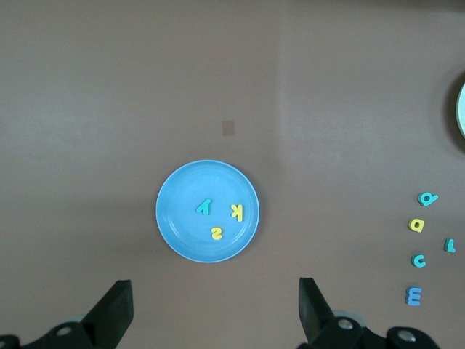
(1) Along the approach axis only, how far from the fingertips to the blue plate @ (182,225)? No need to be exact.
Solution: About 39 centimetres
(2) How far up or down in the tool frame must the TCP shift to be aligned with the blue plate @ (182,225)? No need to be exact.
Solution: 7 centimetres down
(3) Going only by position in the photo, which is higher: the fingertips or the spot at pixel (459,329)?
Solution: The fingertips
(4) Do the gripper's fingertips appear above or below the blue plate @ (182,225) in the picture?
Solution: Below
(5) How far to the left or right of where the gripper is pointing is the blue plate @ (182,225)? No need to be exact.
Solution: 9 centimetres left
